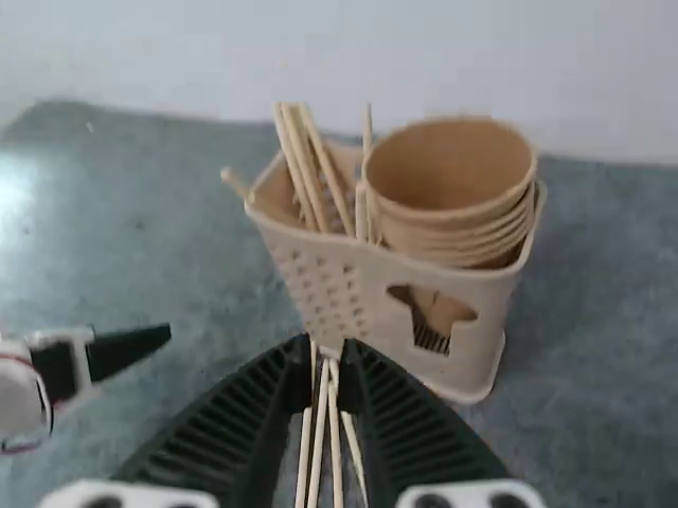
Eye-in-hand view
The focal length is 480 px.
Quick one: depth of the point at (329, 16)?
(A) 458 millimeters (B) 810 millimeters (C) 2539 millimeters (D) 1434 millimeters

(A) 458 millimeters

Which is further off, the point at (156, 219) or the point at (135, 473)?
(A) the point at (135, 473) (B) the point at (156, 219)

(B) the point at (156, 219)

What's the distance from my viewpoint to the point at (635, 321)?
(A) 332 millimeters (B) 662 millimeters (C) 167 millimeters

(A) 332 millimeters

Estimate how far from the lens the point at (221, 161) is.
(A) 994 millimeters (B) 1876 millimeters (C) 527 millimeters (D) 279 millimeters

(C) 527 millimeters

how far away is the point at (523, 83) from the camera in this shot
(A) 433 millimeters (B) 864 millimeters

(A) 433 millimeters

